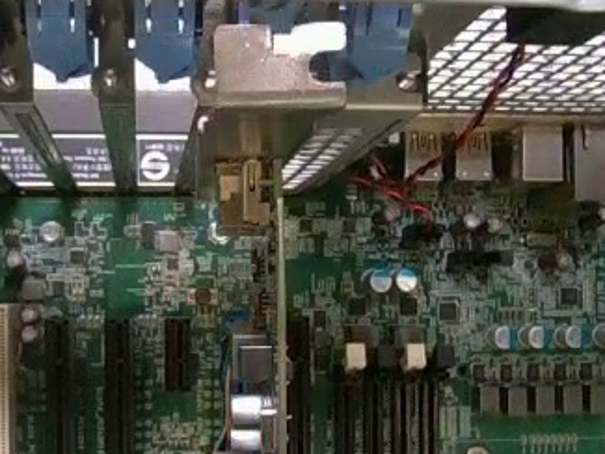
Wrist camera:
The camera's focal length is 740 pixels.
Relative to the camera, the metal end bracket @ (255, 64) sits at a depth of 145 mm.
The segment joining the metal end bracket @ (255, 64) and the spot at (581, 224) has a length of 183 mm.
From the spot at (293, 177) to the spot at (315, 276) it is 48 mm.
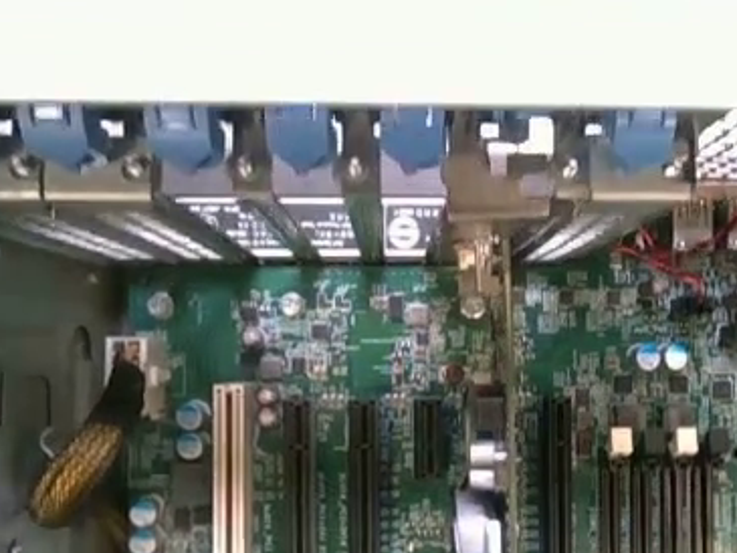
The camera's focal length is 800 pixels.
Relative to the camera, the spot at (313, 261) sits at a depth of 257 mm.
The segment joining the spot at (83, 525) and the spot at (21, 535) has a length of 34 mm.
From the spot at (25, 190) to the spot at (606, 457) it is 186 mm.
